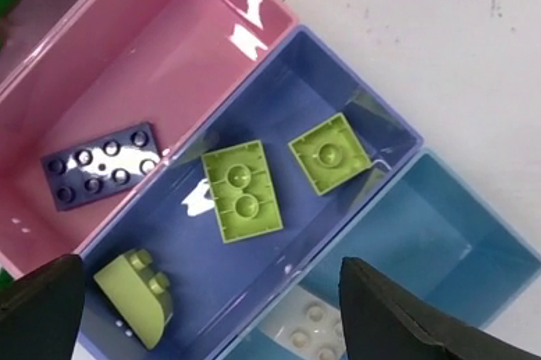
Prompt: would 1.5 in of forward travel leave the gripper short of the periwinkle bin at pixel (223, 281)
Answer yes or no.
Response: yes

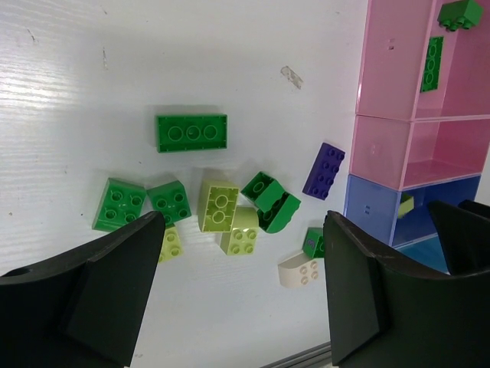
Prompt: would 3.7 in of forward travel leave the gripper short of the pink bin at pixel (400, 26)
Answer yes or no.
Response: yes

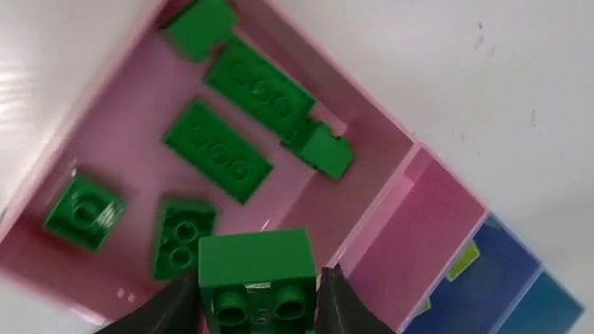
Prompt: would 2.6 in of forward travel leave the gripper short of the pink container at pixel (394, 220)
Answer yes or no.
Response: yes

